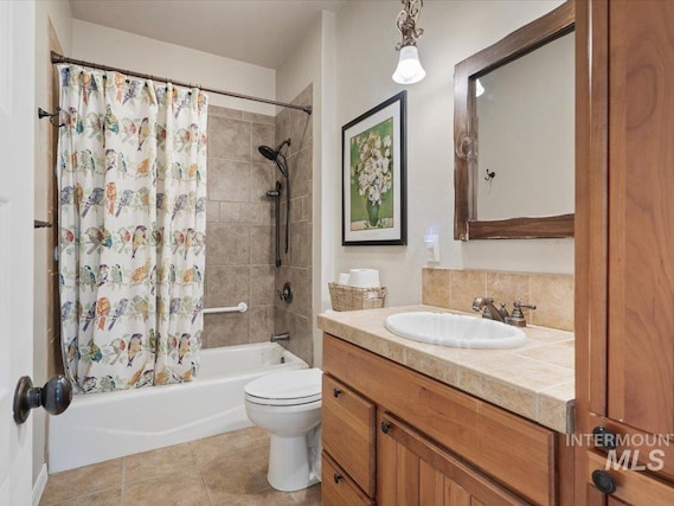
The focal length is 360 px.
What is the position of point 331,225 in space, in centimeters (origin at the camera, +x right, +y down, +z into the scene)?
(-4, -19, 248)

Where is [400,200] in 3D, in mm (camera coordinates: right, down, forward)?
(326, -266, 1847)

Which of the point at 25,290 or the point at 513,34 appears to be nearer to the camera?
the point at 25,290

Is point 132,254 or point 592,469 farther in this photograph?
point 132,254

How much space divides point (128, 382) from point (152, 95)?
70.3 inches

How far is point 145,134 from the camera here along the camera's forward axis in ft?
7.40

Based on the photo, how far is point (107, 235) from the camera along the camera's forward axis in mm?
2101

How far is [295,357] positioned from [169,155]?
5.42ft

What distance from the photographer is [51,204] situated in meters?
2.00

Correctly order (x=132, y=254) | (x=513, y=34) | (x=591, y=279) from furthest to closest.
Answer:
(x=132, y=254), (x=513, y=34), (x=591, y=279)

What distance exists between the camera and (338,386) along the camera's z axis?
134 centimetres

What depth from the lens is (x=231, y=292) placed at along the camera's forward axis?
3.02 metres

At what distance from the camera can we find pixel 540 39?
1.25m

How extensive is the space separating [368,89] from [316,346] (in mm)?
1685

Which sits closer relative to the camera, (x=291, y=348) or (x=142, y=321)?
(x=142, y=321)

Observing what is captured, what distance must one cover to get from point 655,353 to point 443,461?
1.88 ft

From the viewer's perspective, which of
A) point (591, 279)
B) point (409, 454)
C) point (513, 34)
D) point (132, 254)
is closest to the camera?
point (591, 279)

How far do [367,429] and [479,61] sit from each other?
1451 mm

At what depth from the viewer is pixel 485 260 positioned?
146 cm

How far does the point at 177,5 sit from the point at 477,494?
297cm

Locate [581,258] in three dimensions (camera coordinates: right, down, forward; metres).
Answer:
(0.39, 0.01, 0.59)

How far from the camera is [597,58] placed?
557 millimetres

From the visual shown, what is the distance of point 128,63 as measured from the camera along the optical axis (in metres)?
2.67
